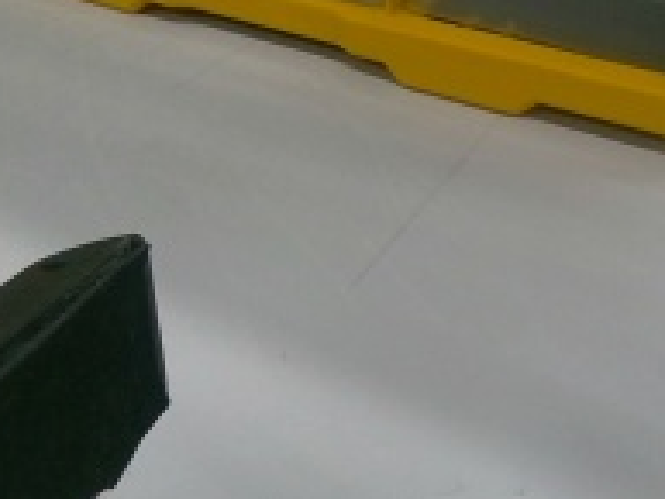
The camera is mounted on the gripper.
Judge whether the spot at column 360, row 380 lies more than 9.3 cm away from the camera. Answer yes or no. yes
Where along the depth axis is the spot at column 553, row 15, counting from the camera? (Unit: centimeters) 25.7 cm from the camera.
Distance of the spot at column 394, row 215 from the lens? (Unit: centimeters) I'd estimate 23.6 cm.
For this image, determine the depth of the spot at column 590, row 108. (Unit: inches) The depth is 10.0 in.
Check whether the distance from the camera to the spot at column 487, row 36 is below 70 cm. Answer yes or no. yes
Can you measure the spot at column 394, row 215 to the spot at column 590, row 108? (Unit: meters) They're about 0.084 m apart.
